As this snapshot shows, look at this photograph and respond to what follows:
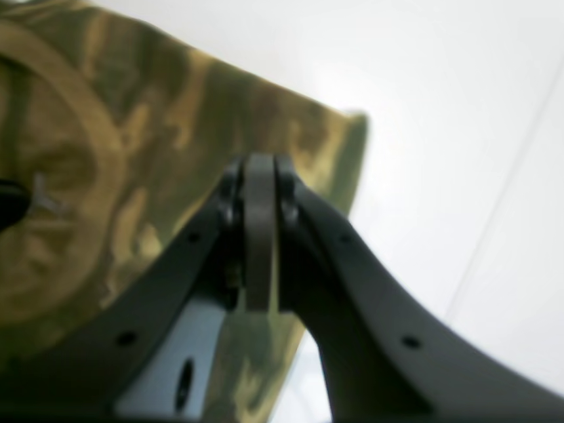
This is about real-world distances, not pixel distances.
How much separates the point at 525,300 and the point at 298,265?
23.5 cm

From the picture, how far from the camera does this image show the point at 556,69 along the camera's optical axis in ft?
0.818

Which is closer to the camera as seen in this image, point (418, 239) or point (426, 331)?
point (426, 331)

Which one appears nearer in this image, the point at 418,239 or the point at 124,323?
the point at 124,323

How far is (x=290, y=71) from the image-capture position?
230 mm

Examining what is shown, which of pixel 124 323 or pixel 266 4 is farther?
pixel 266 4

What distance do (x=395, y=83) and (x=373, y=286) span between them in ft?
0.668

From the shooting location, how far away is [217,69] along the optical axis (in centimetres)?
20.7

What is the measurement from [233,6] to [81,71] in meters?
0.100

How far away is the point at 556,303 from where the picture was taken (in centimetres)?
25.5

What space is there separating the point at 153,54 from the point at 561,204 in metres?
0.284

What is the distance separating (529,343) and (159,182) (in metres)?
0.270

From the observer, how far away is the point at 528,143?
25.0 cm

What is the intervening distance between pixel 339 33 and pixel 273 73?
50 millimetres

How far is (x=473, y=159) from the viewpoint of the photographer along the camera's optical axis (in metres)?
0.246

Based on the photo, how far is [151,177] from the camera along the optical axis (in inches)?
8.08

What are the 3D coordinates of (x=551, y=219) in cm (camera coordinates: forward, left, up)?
(25.3, -18.4, -0.5)

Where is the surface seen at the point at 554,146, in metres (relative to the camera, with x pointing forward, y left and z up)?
(0.252, -0.185, 0.044)

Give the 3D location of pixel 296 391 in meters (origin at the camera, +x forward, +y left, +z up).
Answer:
(0.237, -0.009, -0.118)

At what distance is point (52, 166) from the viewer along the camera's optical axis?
19.9 centimetres

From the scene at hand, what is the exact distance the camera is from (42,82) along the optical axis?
0.644 feet
